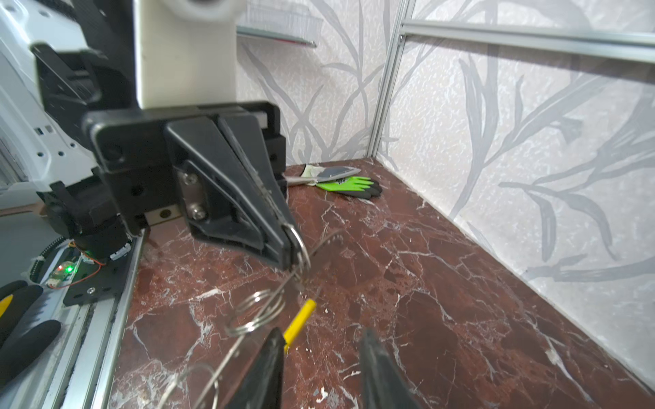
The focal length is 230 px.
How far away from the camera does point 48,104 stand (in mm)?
180

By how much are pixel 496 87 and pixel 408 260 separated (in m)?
0.413

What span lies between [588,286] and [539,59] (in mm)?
408

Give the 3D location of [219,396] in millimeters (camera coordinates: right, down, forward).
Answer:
(-122, 219, 283)

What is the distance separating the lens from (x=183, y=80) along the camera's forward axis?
0.389ft

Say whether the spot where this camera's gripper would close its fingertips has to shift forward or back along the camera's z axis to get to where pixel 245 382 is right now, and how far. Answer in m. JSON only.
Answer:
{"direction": "back", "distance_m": 0.029}

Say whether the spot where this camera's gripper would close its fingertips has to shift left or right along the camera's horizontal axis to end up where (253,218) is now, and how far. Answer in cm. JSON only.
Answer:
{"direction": "left", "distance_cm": 2.6}

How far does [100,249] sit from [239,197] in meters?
0.433

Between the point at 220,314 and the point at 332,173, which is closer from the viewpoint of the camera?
the point at 220,314

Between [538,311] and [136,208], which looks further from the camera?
[538,311]

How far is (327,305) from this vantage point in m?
0.392

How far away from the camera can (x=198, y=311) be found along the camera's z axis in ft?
1.187

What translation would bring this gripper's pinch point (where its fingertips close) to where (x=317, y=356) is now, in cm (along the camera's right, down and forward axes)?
(-0.2, 15.1, 23.6)

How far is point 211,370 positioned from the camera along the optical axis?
30.2cm

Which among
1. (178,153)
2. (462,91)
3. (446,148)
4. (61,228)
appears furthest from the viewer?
(446,148)

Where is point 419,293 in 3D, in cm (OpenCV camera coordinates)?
(18.7, 15.3, 42.9)

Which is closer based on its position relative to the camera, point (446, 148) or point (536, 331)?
point (536, 331)

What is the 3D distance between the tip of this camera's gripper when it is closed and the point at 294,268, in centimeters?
2.8

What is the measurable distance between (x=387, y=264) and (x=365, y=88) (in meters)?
0.577

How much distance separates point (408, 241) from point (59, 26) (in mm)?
593

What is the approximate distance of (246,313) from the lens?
36.6cm

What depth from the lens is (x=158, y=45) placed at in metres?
0.102

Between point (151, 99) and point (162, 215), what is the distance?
0.060 metres

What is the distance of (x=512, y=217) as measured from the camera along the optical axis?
20.34 inches

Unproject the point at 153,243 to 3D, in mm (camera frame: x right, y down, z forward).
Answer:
(-327, 68, 454)

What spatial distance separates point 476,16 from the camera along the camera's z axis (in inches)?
20.75

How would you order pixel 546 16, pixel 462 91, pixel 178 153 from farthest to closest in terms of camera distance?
pixel 462 91 → pixel 546 16 → pixel 178 153
